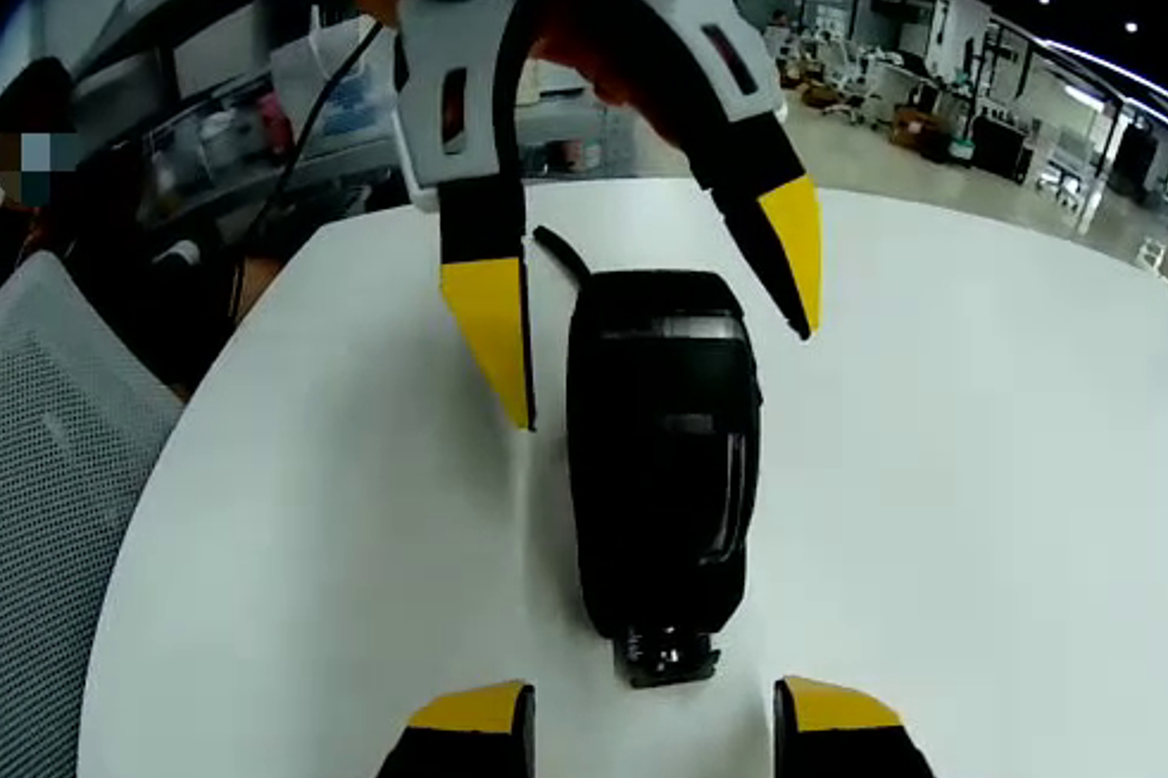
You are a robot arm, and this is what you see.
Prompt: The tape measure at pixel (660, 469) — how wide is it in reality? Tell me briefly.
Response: In reality, the tape measure at pixel (660, 469) is 1.8 inches wide.

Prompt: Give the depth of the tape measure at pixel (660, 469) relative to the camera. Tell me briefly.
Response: The tape measure at pixel (660, 469) lies at roughly 4.4 inches from the camera.

